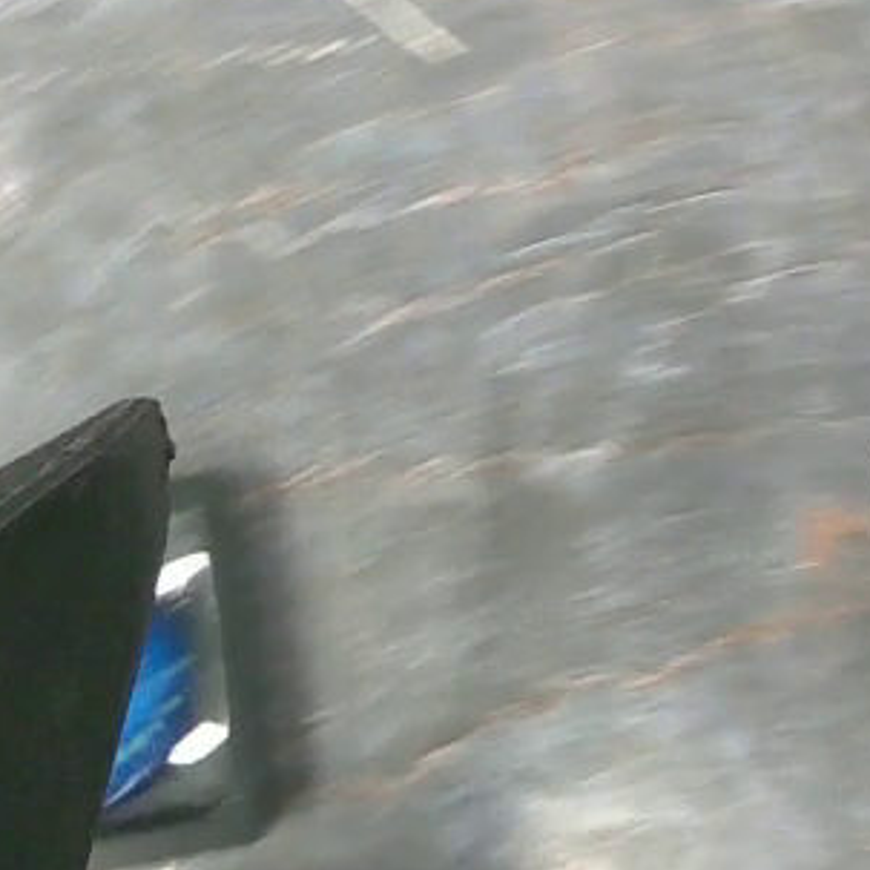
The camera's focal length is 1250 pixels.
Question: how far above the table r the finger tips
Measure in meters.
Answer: Around 0.114 meters

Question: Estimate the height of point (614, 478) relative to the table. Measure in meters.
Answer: Around 0.000 meters

